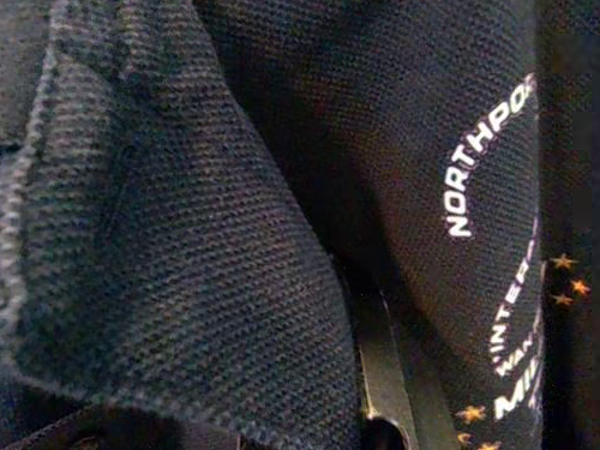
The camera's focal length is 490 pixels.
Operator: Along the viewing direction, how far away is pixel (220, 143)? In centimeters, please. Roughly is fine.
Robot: 6 centimeters
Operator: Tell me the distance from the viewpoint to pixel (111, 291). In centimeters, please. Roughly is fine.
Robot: 6 centimeters
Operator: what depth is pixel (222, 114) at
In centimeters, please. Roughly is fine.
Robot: 6 centimeters
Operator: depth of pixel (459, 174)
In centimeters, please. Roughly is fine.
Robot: 7 centimeters
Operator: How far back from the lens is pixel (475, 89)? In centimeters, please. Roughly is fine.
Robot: 8 centimeters
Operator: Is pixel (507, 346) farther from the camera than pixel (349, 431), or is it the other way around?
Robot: pixel (507, 346)
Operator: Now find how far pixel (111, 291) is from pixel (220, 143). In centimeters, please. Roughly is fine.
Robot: 2 centimeters
